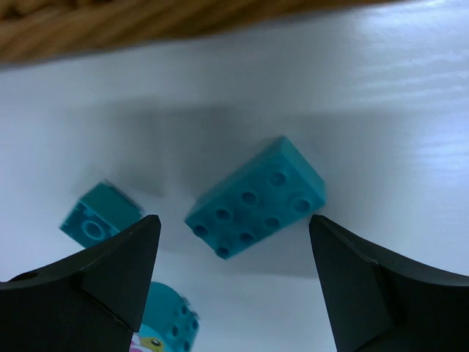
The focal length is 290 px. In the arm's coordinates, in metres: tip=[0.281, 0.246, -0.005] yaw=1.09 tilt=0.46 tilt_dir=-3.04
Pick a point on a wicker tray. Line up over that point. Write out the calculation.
Wicker tray: at (111, 22)
Going straight down, the gripper lands at: (234, 221)
Offset right in the picture ≈ -0.014 m
Offset up in the picture ≈ 0.089 m
Picture right, in the arm's axes = (cos(yaw), sin(yaw)) = (cos(1.09), sin(1.09)) = (0.462, 0.887)
Picture up, in the arm's axes = (-sin(yaw), cos(yaw)) = (-0.887, 0.462)
Move = offset right · picture right + offset up · picture up = -0.014 · (0.462, 0.887) + 0.089 · (-0.887, 0.462) = (-0.085, 0.029) m
Target = tip + move = (0.281, 0.246) + (-0.085, 0.029) = (0.196, 0.275) m
Distance to move = √((-0.085)² + 0.029²) = 0.090 m
Lined up already (within 0.02 m)? 0.090 ≥ 0.02, so no
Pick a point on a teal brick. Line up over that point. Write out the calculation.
Teal brick: at (256, 196)
Going straight down, the gripper lands at: (234, 221)
Offset right in the picture ≈ 0.013 m
Offset up in the picture ≈ 0.021 m
Picture right, in the arm's axes = (cos(yaw), sin(yaw)) = (cos(1.09), sin(1.09)) = (0.462, 0.887)
Picture up, in the arm's axes = (-sin(yaw), cos(yaw)) = (-0.887, 0.462)
Move = offset right · picture right + offset up · picture up = 0.013 · (0.462, 0.887) + 0.021 · (-0.887, 0.462) = (-0.013, 0.021) m
Target = tip + move = (0.281, 0.246) + (-0.013, 0.021) = (0.268, 0.267) m
Distance to move = √((-0.013)² + 0.021²) = 0.025 m
Lined up already (within 0.02 m)? 0.025 ≥ 0.02, so no
